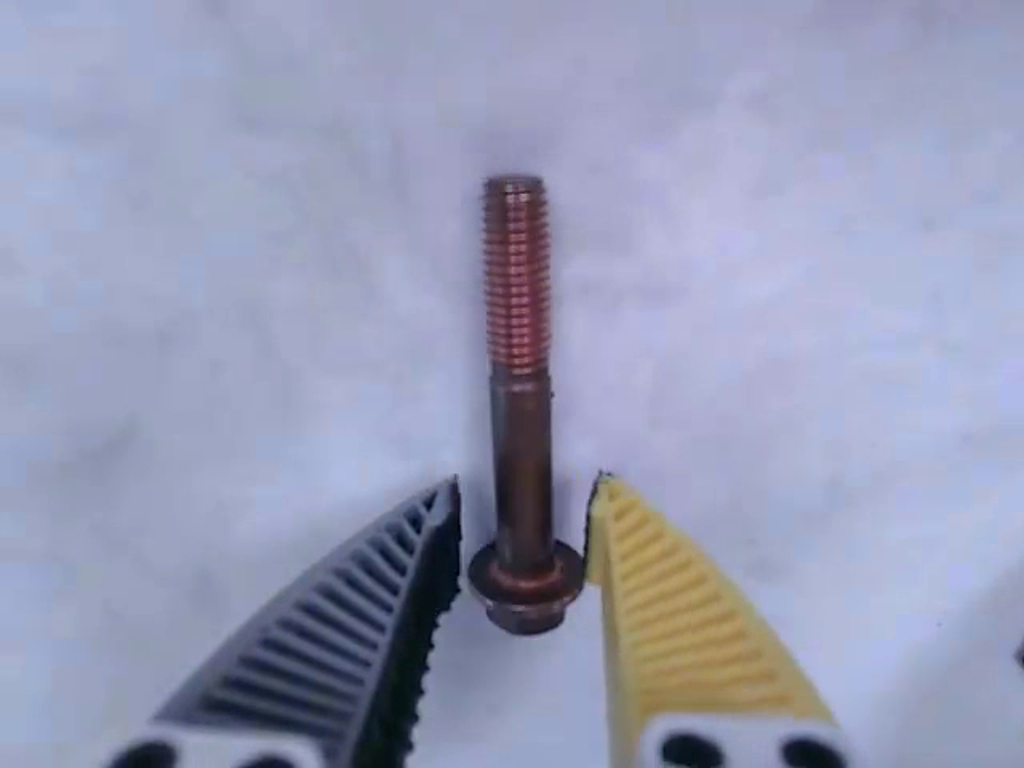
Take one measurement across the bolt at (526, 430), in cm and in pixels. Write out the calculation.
Actual size ~ 7.6 cm
Edge pixels: (526, 176), (526, 636)
Size in pixels = 636 - 176 = 460 px
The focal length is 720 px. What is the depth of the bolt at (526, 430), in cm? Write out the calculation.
Distance = focal length * actual size / size in pixels = 720 * 7.6 / 460 = 11.9 cm
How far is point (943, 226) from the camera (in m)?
0.120
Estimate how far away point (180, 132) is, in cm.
10.3
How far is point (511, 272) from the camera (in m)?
0.114
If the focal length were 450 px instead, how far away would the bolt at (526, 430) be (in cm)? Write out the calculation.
Distance = focal length * actual size / size in pixels = 450 * 7.6 / 460 = 7.4 cm
